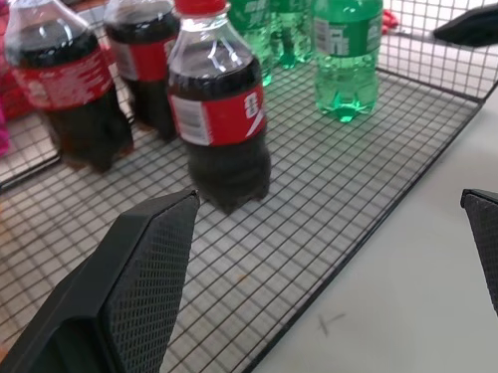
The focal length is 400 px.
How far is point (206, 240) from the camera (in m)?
0.275
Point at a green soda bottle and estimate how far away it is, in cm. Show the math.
Position in the image: (347, 1)
Opposite edges: (314, 25), (380, 25)
Size in the image = 380 - 314 = 66 px
Real size: about 5.5 cm
Depth = focal length * real size / size in the image = 400 * 5.5 / 66 = 33.3 cm
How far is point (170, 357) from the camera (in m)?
0.213
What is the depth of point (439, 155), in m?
0.329
